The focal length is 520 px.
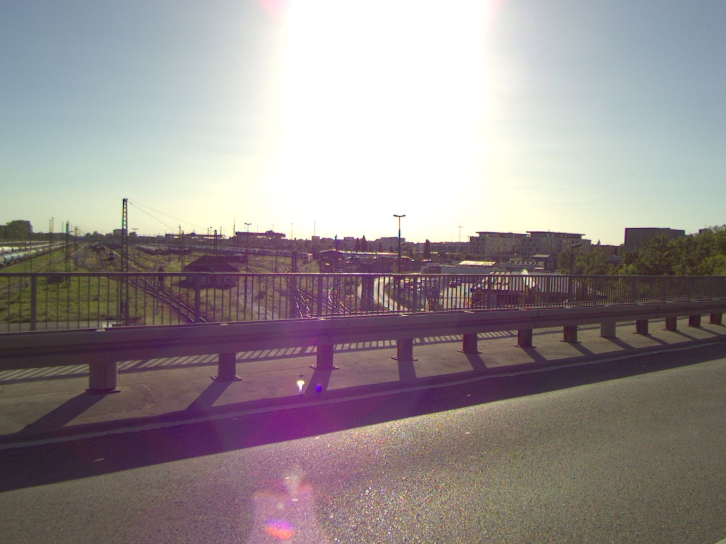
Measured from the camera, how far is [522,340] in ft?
29.8

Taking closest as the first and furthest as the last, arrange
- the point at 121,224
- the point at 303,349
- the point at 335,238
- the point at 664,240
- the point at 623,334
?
the point at 303,349
the point at 623,334
the point at 121,224
the point at 335,238
the point at 664,240

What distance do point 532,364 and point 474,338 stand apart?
1.50m

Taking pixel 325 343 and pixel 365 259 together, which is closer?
pixel 325 343

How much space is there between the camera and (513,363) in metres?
7.77

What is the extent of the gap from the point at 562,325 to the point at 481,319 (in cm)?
264

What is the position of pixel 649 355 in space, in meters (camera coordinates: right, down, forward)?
(4.81, 1.35, 9.11)

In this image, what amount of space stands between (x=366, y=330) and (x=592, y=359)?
390 centimetres

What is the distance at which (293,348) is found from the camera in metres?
7.53

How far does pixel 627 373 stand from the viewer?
752cm

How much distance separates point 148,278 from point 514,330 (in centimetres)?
610

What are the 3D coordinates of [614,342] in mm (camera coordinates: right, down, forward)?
(4559, 1229, 9799)

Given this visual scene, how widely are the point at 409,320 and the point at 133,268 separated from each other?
4291 millimetres

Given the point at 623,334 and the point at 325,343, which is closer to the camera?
the point at 325,343

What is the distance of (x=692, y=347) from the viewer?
33.1 feet

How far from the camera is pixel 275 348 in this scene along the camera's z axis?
7472 millimetres

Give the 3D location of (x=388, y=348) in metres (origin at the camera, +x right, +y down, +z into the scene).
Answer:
(0.38, 1.10, 7.93)

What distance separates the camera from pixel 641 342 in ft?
33.1

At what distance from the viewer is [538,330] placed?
1050cm

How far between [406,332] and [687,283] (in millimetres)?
17659

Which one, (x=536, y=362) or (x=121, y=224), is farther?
(x=121, y=224)

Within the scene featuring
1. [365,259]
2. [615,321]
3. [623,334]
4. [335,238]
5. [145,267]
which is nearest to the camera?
[145,267]

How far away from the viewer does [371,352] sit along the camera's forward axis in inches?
298
